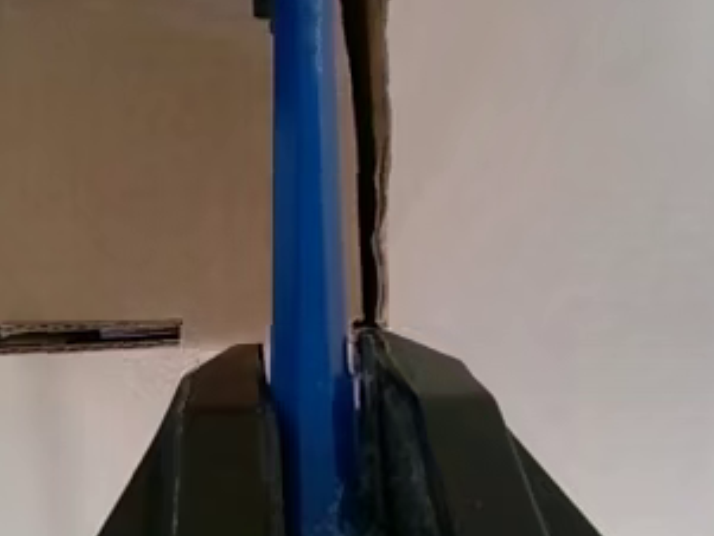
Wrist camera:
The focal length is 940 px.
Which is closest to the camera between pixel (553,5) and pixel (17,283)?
pixel (17,283)

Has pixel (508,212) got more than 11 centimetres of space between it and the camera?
yes

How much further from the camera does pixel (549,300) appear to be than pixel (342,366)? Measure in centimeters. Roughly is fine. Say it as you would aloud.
thirteen centimetres

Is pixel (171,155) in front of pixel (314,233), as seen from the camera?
no

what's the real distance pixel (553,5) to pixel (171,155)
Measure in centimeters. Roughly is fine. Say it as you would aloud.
eleven centimetres

